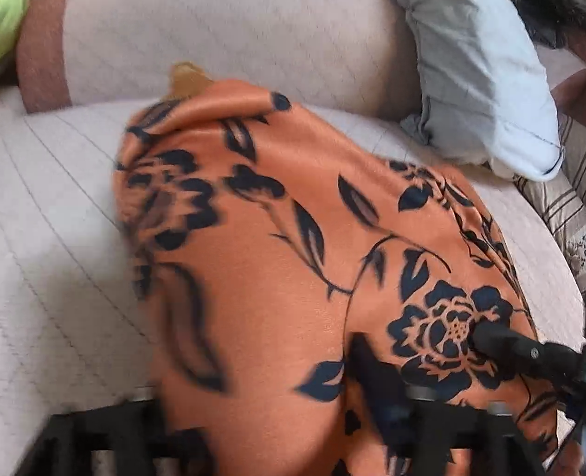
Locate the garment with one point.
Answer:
(279, 234)

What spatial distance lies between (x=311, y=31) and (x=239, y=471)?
35.6cm

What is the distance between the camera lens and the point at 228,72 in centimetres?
26.8

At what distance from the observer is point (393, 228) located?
0.13 metres

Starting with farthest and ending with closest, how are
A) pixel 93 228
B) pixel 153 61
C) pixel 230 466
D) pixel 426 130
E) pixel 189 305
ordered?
pixel 426 130
pixel 153 61
pixel 93 228
pixel 189 305
pixel 230 466

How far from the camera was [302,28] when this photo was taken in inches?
9.92

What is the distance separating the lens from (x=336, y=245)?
0.11 meters

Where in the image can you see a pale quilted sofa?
[1, 248]

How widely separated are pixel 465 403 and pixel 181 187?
6.08 inches

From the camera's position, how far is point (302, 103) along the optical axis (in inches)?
12.55

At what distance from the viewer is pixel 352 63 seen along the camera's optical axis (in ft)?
0.96

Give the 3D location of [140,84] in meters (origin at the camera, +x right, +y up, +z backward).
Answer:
(-0.160, 0.172, -0.244)

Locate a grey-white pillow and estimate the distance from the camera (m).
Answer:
(478, 85), 0.206 m

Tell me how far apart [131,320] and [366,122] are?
1.073 feet

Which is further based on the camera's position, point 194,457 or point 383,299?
point 383,299

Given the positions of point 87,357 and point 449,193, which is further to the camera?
point 449,193

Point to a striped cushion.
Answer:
[580,205]

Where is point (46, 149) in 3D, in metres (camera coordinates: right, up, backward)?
(-0.222, 0.089, -0.179)

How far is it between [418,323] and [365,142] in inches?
9.03

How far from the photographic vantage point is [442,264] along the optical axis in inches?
5.14

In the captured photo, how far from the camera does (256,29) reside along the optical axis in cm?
24.2
